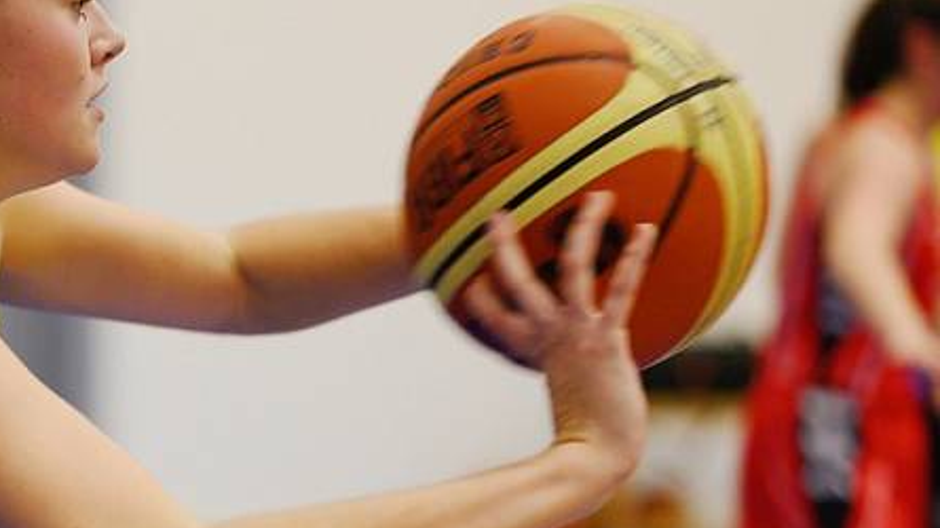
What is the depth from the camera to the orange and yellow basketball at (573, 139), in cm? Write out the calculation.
Opposite edges: (403, 187), (770, 187)
Physical size parallel to the image plane ≈ 22.3 cm
Size in pixels = 770 − 403 = 367 px
Focal length ≈ 8930 px
Depth = focal length × physical size / size in pixels = 8930 × 22.3 / 367 = 542.6 cm
